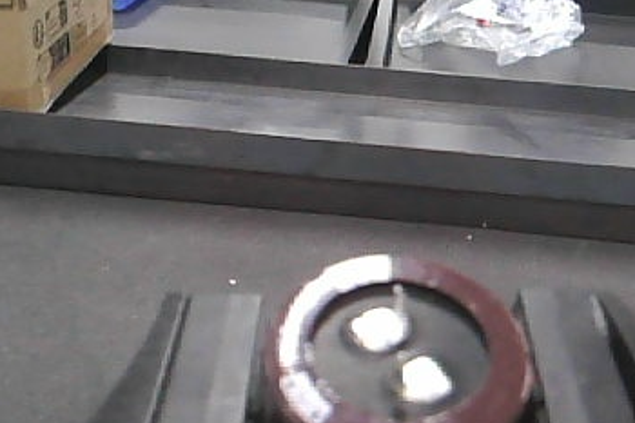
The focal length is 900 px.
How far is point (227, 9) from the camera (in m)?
1.679
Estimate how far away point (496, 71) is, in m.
1.446
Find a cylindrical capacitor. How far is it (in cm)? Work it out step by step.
Pixel: (398, 371)
Edges: (267, 417), (521, 417)
Size in the image = 521 - 267 = 254 px
True size ≈ 2.5 cm
Depth = focal length * true size / size in the image = 900 * 2.5 / 254 = 8.9 cm
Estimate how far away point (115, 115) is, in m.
0.987
